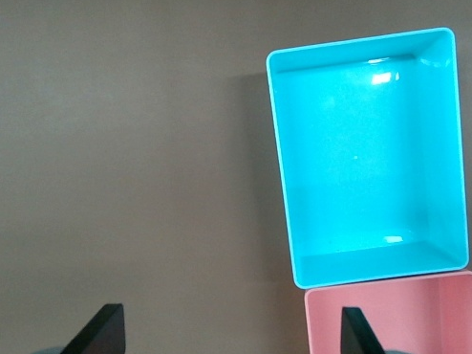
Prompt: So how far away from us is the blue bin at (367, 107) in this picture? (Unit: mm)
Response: It's roughly 573 mm from the lens.

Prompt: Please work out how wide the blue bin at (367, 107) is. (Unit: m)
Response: Approximately 0.26 m.

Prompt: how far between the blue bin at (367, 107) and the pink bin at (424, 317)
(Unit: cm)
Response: About 36 cm apart.

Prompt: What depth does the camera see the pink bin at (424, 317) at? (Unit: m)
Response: Estimated at 0.61 m.

